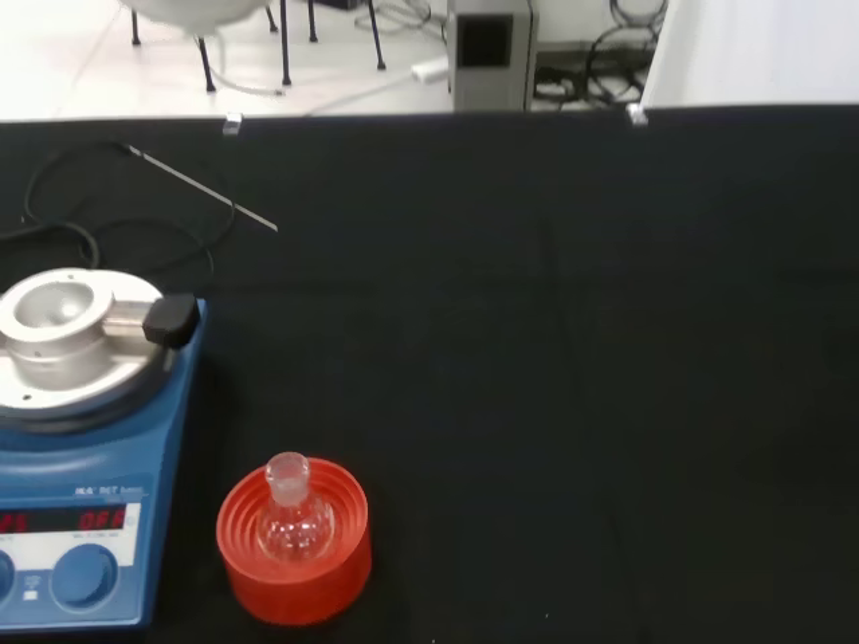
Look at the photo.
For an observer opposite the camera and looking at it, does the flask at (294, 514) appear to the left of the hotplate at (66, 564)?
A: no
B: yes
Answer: B
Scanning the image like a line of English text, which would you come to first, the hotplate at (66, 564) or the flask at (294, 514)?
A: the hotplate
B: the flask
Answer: A
